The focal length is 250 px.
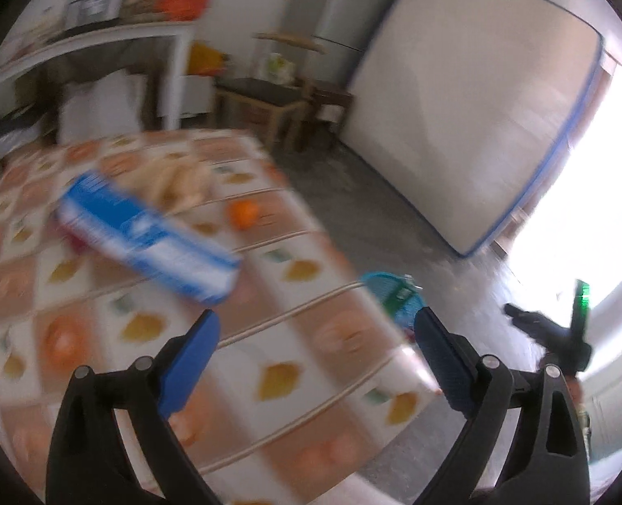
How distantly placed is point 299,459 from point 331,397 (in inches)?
2.78

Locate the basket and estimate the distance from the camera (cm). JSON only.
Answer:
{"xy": [376, 281], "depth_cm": 74.4}

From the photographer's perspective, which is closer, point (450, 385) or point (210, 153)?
point (450, 385)

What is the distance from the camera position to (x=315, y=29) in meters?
1.252

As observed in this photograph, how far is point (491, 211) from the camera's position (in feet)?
3.603

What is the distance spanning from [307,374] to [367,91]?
1872 mm

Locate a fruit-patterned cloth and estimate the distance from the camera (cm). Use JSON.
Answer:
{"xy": [276, 376], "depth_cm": 21.1}

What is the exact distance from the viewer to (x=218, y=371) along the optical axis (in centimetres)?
19.8

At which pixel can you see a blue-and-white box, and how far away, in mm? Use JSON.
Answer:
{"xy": [149, 245], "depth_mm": 194}

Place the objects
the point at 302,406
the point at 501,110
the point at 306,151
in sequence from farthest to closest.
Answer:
1. the point at 306,151
2. the point at 501,110
3. the point at 302,406

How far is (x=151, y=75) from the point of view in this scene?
3.346 ft

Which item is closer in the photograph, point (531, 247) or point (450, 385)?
point (450, 385)

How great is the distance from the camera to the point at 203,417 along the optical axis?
16.4 cm

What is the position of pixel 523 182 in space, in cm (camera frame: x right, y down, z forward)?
(109.8, -35.4, 91.7)

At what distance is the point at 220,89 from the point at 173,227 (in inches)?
42.81

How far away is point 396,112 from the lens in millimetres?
1402

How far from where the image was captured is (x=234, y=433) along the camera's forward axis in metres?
0.163

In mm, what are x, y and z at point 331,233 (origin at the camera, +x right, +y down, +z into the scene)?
(91, -83, 1109)

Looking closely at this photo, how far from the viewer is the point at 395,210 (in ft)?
4.646

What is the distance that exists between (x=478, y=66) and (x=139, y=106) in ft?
6.392
